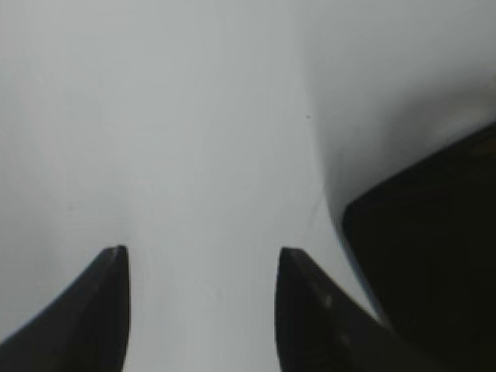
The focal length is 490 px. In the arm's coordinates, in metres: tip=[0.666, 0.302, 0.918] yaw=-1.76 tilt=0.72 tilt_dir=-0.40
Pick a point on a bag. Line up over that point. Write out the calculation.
Bag: pixel (438, 250)
Where the gripper would land: (151, 303)
Error right in the image ≈ 0.137 m
Error up in the image ≈ 0.026 m
Image right, in the arm's axes = (cos(yaw), sin(yaw)) = (cos(-1.76), sin(-1.76)) = (-0.188, -0.982)
Image up, in the arm's axes = (-sin(yaw), cos(yaw)) = (0.982, -0.188)
Move = error right · image right + error up · image up = 0.137 · (-0.188, -0.982) + 0.026 · (0.982, -0.188) = (0.000, -0.139) m
New position = tip + move = (0.666, 0.302) + (0.000, -0.139) = (0.666, 0.163) m
Distance to move = √(0.000² + (-0.139)²) = 0.139 m
Lined up before moving (within 0.02 m)? 0.139 ≥ 0.02, so no
